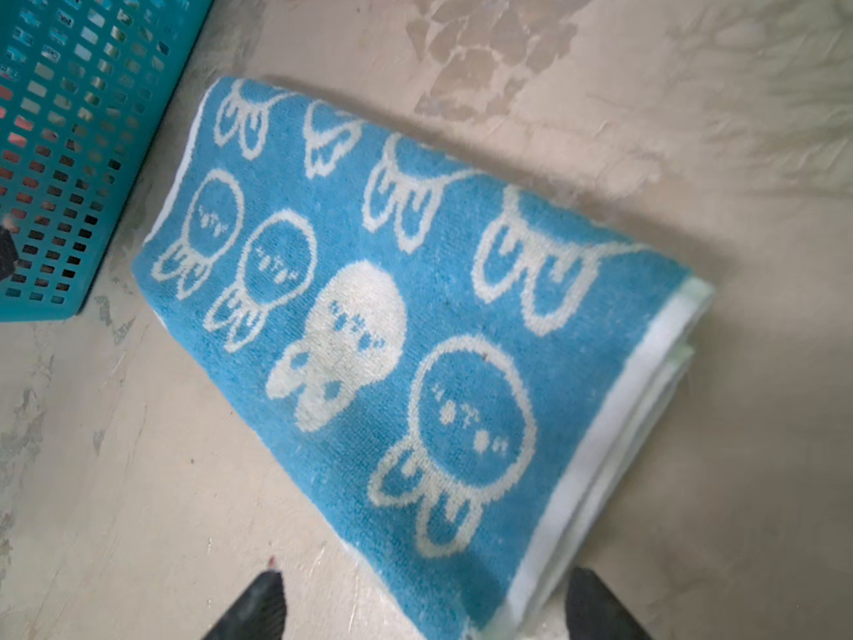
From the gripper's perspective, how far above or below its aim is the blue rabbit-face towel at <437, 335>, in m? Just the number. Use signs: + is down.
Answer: -0.023
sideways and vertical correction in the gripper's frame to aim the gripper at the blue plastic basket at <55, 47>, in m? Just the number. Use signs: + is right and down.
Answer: (-0.218, -0.119)
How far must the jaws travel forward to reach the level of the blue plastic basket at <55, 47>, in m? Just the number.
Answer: 0.253
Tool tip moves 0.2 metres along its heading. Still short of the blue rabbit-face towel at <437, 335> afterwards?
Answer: no
